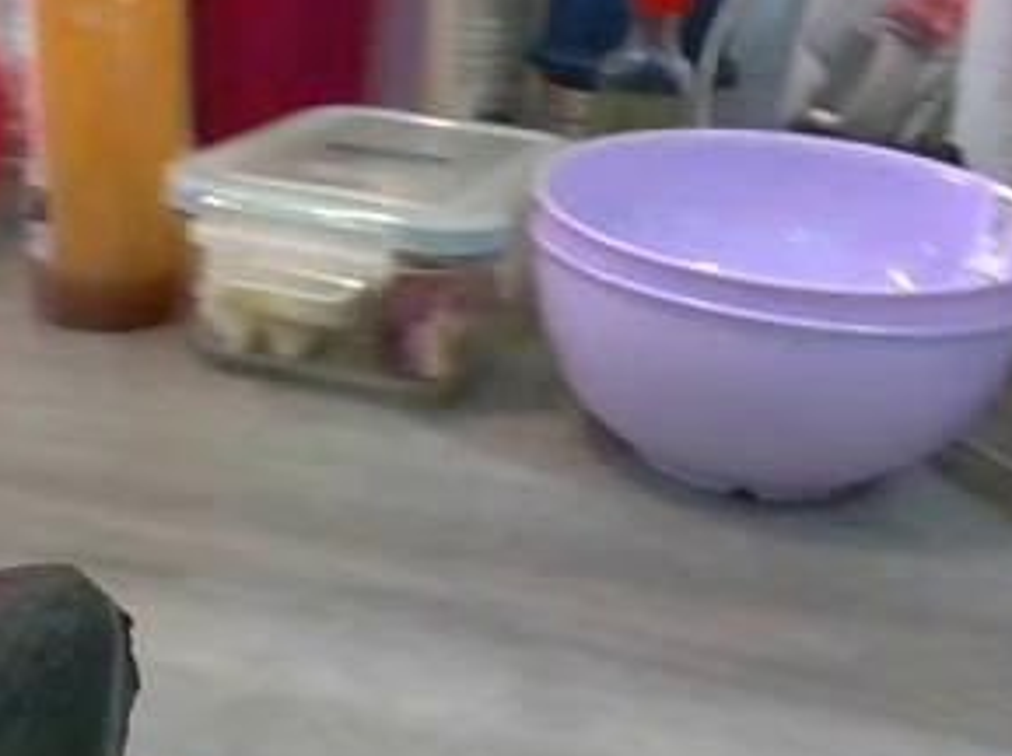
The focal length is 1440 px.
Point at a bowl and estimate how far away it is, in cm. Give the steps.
Pixel: (744, 404)
Opposite edges: (553, 344), (969, 424)
Size in the image = √((969 - 553)² + (424 - 344)²) = 424 px
Actual size ≈ 11.3 cm
Depth = focal length · actual size / size in the image = 1440 · 11.3 / 424 = 38.4 cm
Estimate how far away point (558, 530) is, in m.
0.38
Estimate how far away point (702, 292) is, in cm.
35.2
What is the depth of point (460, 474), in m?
0.40
